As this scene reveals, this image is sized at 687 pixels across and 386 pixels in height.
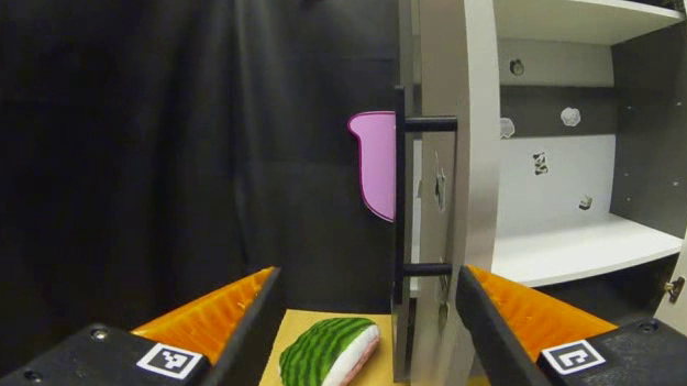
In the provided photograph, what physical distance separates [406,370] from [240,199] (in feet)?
1.962

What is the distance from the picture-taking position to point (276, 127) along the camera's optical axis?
811 millimetres

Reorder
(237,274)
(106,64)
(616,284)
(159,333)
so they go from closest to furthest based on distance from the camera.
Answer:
(159,333)
(106,64)
(616,284)
(237,274)

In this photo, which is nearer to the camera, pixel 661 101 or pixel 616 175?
pixel 661 101

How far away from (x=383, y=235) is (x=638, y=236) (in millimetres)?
589

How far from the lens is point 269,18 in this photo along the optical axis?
737 millimetres

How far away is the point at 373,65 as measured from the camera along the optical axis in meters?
0.745

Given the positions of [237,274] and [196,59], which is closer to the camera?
[196,59]

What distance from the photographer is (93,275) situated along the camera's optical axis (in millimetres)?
400

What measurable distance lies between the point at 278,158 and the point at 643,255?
0.797 metres

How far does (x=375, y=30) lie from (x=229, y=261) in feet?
2.348

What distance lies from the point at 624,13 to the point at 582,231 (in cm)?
48.1

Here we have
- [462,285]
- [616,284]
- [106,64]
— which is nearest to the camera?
[462,285]

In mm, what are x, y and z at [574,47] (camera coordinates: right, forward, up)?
(498, 573, 327)

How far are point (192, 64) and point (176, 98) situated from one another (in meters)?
0.098

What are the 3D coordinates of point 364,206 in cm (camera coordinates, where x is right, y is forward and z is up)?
(5.0, 85.4, -3.8)

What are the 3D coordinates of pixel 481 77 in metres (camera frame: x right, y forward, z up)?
(0.063, 0.142, 0.057)

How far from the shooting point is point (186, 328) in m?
0.103

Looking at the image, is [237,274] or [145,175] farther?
[237,274]

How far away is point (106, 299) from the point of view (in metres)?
0.421

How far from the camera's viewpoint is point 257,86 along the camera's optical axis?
78.7cm

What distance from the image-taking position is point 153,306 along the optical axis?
53.5cm

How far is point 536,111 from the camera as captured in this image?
2.066 feet
